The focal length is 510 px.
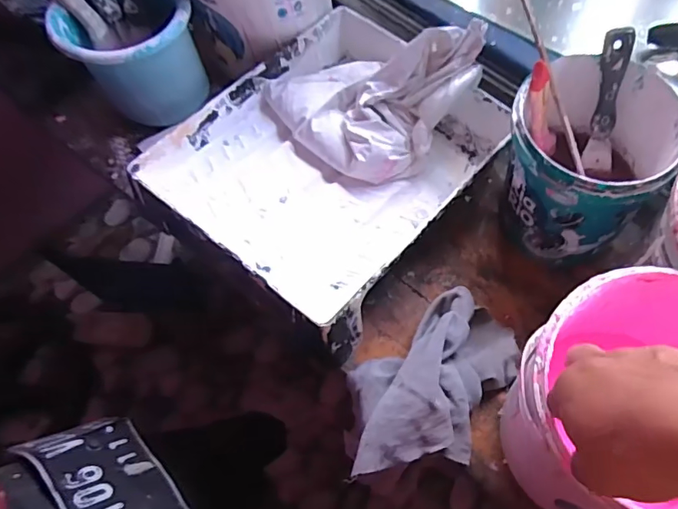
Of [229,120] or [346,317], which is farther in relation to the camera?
[229,120]

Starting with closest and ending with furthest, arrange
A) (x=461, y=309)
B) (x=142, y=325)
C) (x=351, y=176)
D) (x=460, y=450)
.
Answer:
1. (x=460, y=450)
2. (x=461, y=309)
3. (x=351, y=176)
4. (x=142, y=325)

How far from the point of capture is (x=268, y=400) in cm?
119.8

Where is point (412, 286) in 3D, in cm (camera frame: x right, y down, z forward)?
(8.5, 3.8, 56.4)

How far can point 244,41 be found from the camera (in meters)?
0.675

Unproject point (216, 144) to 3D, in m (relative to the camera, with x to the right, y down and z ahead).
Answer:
(-0.132, -0.121, 0.644)

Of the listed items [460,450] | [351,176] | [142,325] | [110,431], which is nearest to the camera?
[460,450]

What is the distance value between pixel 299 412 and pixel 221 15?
837 millimetres

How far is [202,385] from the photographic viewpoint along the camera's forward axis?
1.224 meters

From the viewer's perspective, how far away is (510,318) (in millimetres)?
530

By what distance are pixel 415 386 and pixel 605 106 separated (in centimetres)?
34.3

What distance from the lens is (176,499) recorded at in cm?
62.1

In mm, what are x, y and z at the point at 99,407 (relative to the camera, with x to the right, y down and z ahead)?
(-505, 341, 1190)

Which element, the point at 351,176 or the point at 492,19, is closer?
the point at 351,176

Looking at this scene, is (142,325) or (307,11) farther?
(142,325)

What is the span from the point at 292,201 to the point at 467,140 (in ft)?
0.767

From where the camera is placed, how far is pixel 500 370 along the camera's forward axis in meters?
0.470

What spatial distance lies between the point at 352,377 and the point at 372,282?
10.3 centimetres

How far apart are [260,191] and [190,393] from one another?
2.477ft

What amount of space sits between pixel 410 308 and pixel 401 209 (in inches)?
4.44

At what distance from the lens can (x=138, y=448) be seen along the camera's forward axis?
2.181 feet

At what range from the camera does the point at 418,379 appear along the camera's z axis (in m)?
0.450

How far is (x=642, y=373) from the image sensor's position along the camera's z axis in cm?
21.7
